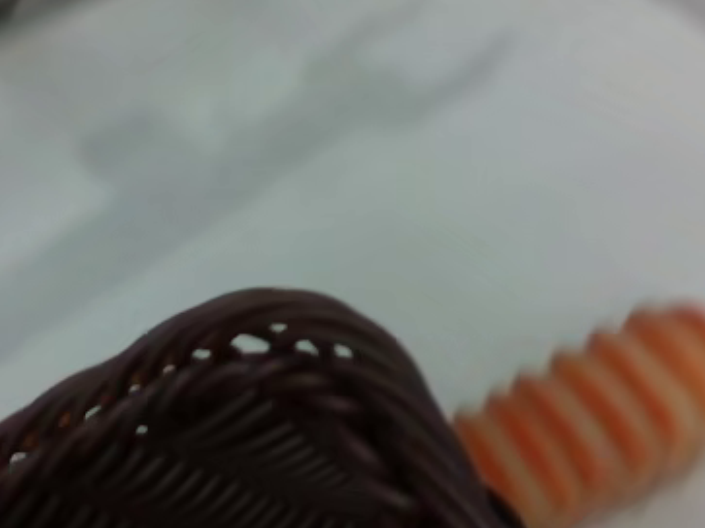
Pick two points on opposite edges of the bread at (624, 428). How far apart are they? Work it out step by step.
Actual span ≈ 6.0 cm
Edges: (578, 346), (657, 486)
Span in pixels = √((657 − 578)² + (486 − 346)²) = 161 px
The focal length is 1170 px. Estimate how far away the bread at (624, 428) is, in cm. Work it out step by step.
Depth = focal length × actual span ÷ span in pixels = 1170 × 6.0 ÷ 161 = 43.6 cm
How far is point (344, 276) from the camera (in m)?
0.57
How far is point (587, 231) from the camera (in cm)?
55.5
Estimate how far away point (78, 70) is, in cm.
73.2
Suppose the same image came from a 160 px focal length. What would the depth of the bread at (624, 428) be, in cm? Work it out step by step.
Depth = focal length × actual span ÷ span in pixels = 160 × 6.0 ÷ 161 = 6.0 cm
